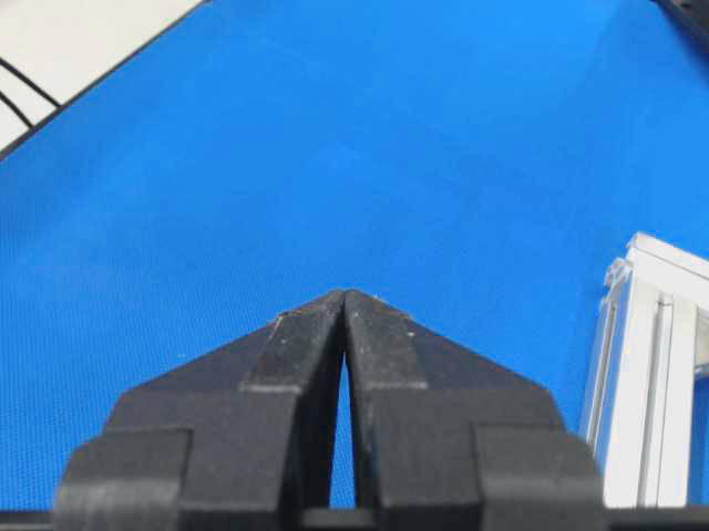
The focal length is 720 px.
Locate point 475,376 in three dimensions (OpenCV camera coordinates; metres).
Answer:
(0.018, 0.014, 0.102)

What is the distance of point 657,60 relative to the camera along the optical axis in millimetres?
470

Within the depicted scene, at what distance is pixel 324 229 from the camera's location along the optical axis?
30.8 centimetres

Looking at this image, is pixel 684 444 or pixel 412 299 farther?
pixel 412 299

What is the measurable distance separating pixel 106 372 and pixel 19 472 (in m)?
0.04

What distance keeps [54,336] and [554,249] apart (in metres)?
0.21

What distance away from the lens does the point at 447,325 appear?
288 mm

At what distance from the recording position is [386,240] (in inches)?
12.26

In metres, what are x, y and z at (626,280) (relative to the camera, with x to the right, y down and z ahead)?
(0.115, 0.002, 0.300)

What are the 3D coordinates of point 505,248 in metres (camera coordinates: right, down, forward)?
(0.070, -0.012, 0.325)

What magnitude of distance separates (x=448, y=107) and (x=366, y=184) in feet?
0.28

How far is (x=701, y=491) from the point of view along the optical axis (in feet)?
0.86

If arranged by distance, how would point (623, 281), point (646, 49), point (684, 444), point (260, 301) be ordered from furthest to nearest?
point (646, 49)
point (623, 281)
point (260, 301)
point (684, 444)

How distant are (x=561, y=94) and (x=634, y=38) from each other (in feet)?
0.36

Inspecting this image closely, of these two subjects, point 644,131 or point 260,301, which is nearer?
point 260,301

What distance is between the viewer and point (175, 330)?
0.853 ft

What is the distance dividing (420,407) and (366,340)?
0.02m

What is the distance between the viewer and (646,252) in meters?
0.30

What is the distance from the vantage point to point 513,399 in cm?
9.3

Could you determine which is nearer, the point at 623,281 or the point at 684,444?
the point at 684,444

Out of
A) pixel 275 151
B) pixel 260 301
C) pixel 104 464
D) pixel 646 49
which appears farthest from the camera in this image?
pixel 646 49

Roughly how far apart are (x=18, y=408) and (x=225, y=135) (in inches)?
6.18

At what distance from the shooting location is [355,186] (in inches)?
12.96
